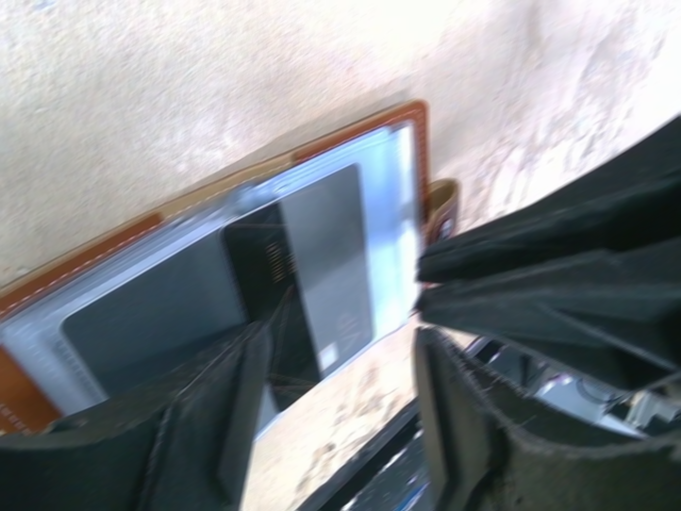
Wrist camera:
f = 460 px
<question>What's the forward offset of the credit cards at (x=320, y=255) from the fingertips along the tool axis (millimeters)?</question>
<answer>31</answer>
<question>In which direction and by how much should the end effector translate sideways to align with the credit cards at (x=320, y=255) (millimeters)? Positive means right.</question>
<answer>-7</answer>
